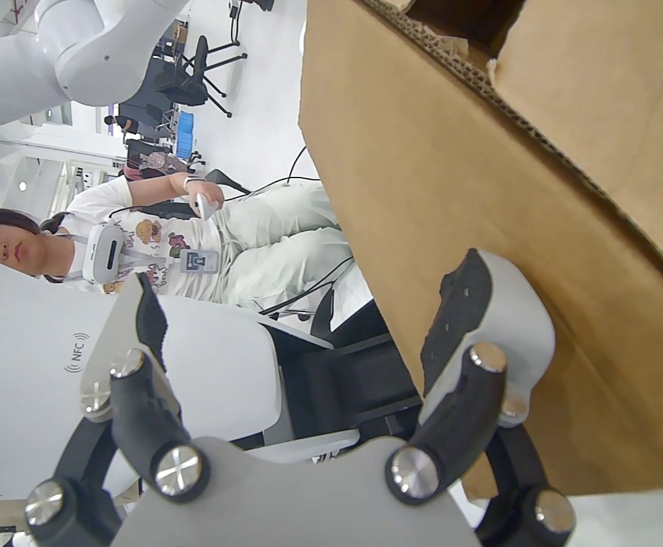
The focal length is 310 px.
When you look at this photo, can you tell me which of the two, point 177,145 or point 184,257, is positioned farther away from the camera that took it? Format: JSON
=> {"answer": "point 177,145"}
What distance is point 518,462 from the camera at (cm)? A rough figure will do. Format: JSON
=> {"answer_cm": 8}
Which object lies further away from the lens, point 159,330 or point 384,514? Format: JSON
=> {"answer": "point 159,330"}
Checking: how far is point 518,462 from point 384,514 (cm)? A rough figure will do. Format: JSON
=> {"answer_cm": 4}
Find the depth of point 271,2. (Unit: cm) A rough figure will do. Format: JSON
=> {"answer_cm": 210}
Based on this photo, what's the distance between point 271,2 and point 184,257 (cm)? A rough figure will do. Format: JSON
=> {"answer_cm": 234}
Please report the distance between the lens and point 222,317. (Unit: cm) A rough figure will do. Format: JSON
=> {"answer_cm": 39}
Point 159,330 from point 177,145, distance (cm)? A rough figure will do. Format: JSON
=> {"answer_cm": 435}
